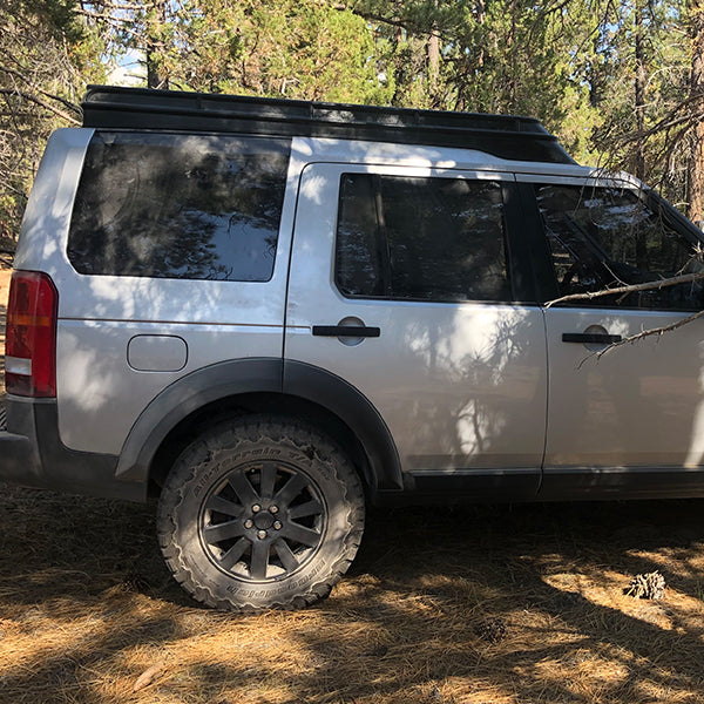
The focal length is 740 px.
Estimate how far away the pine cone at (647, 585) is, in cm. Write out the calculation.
Opposite edges: (624, 589), (664, 589)
Physical size ≈ 18.2 cm
Size in the image = 664 − 624 = 40 px
Distance = focal length × physical size ÷ size in the image = 740 × 18.2 ÷ 40 = 336.7 cm
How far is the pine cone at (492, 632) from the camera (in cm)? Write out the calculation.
Opposite edges: (474, 630), (506, 630)
Physical size ≈ 13.3 cm
Size in the image = 506 − 474 = 32 px
Distance = focal length × physical size ÷ size in the image = 740 × 13.3 ÷ 32 = 307.6 cm
